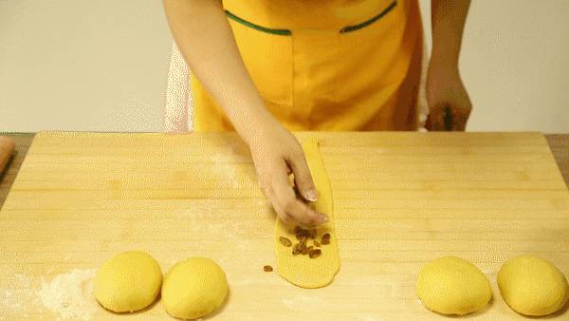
**Question:** Measure the width of the rolled-out dough at (330, 254) from the image. Measure in centimeters.
**Answer:** About 7.2 cm.

**Question:** What's the minimum gripper opening that fits around the ball of dough at (453, 287) (centimeters)?
**Answer:** About 8.5 cm.

